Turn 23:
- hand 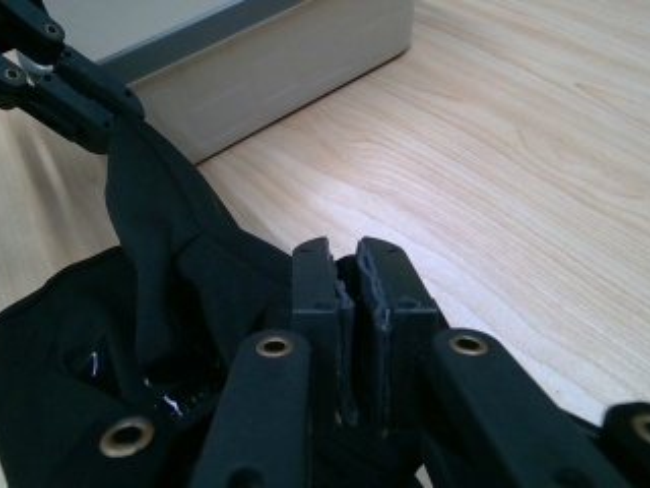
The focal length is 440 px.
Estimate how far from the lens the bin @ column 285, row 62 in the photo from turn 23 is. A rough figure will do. 277 mm
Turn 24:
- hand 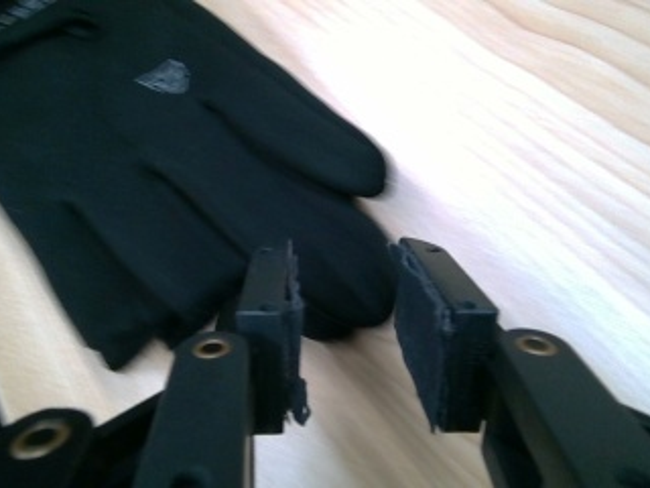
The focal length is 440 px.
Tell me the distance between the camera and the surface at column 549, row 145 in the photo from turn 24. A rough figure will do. 150 mm
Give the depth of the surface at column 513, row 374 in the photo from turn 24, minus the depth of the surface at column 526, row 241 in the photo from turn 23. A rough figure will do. -163 mm
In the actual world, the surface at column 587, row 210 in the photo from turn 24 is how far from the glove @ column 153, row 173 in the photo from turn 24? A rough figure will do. 149 mm
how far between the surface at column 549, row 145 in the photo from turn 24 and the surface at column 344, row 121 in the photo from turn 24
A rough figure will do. 70 mm
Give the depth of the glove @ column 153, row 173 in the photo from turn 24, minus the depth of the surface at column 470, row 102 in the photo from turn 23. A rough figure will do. -135 mm
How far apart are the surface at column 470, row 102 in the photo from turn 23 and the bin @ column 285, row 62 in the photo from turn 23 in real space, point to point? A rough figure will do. 126 mm
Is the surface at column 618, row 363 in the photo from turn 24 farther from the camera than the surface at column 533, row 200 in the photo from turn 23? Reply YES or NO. NO
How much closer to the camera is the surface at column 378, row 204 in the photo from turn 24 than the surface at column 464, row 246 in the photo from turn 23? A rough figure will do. 78 mm
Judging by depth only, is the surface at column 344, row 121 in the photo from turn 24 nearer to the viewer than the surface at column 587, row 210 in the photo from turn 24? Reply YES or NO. NO
